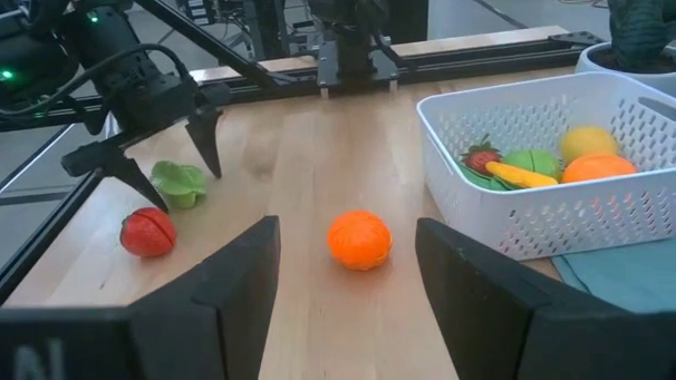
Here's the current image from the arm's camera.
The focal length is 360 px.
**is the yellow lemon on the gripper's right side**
yes

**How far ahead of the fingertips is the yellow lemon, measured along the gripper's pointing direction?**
Around 0.233 m to go.

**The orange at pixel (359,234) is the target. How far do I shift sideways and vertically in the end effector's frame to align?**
It's 0.022 m right and 0.090 m down in the gripper's frame.

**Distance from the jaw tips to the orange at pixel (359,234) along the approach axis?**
About 0.160 m, forward only.

